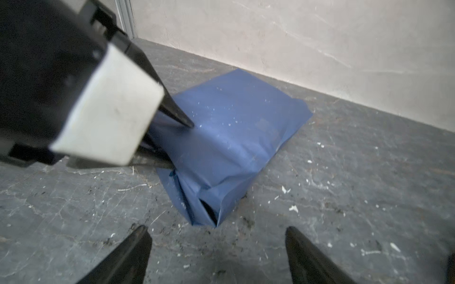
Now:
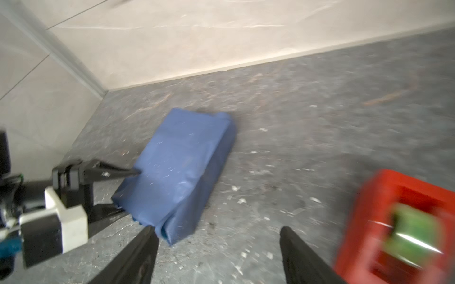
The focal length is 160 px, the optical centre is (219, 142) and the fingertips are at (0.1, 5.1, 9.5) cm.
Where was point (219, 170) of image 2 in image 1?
[269, 160]
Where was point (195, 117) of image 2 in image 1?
[265, 87]
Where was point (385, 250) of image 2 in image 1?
out of view
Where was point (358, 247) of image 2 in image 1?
out of view
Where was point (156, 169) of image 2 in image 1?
[209, 112]
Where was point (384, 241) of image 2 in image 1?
out of view
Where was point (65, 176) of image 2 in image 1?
[106, 29]
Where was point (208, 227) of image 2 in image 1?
[241, 222]
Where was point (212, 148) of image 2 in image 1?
[292, 128]
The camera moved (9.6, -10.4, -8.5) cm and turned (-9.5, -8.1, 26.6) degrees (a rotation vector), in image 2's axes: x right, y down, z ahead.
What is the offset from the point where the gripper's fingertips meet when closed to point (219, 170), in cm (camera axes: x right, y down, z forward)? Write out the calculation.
Match in image 1: (269, 160)
Lens distortion: small
Without the rotation = (269, 160) rotated by (9.5, 8.1, -26.6) degrees = (292, 103)
Shift in x = 292 - 219 = 73 px
Pixels from centre = 292 - 219 = 73 px
Depth = (focal length * move right - pixels from centre * move ahead) / shift = (160 * 9.6 - 73 * (-8.5)) / 73 = (1536 - (-620.5)) / 73 = 2156.5 / 73 = 29.5 cm
Right of the camera ~ 0.0 cm
Down from the camera ~ 5.0 cm
From the fingertips = (right, down, depth) - fingertips = (0.0, 5.0, 29.5) - (0.1, 5.1, 9.5) = (-0.1, -0.1, 20.0) cm
Between the fingers? no
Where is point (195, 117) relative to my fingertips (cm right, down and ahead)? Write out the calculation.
Match in image 1: (265, 87)
Lens distortion: small
Without the rotation = (265, 87) rotated by (9.5, 8.1, -26.6) degrees = (254, 30)
Shift in y = 30 - 117 = -87 px
Pixels from centre = 30 - 142 = -112 px
Depth = (focal length * move down - pixels from centre * move ahead) / shift = (160 * (-10.4) - (-112) * (-8.5)) / (-87) = (-1664 - 952) / (-87) = -2616 / (-87) = 30.1 cm
Right of the camera ~ -4.5 cm
Down from the camera ~ -4.4 cm
From the fingertips = (right, down, depth) - fingertips = (-4.5, -4.4, 30.1) - (0.1, 5.1, 9.5) = (-4.6, -9.5, 20.6) cm
Between the fingers? no
